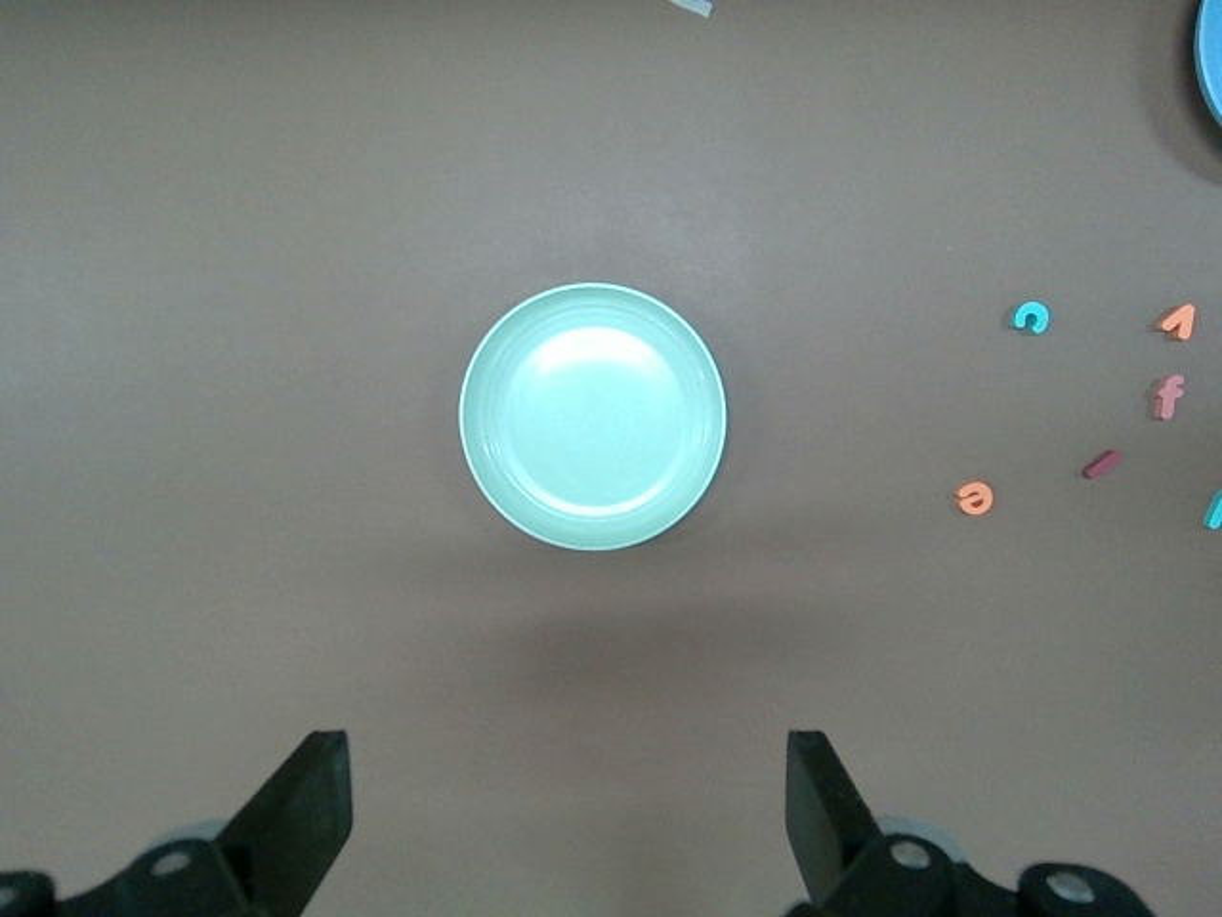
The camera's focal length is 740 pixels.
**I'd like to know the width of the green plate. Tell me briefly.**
In reality, the green plate is 19.8 cm wide.

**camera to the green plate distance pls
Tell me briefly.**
Seen from the camera, the green plate lies at a depth of 56.6 cm.

